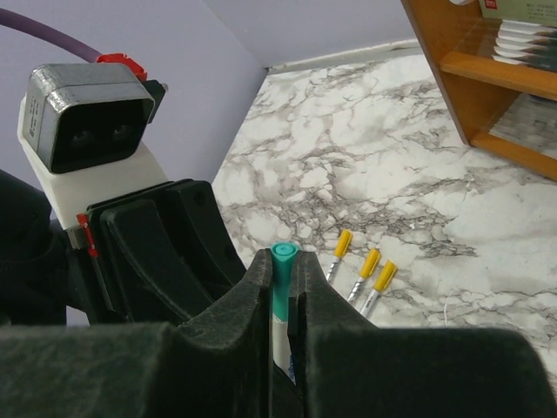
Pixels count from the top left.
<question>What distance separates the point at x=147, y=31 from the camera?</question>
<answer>727 mm</answer>
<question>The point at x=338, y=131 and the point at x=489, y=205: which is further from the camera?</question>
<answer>The point at x=338, y=131</answer>
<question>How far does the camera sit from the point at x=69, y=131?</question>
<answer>154 mm</answer>
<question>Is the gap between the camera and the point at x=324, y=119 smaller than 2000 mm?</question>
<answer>Yes</answer>
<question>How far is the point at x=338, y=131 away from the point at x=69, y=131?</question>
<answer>538 mm</answer>
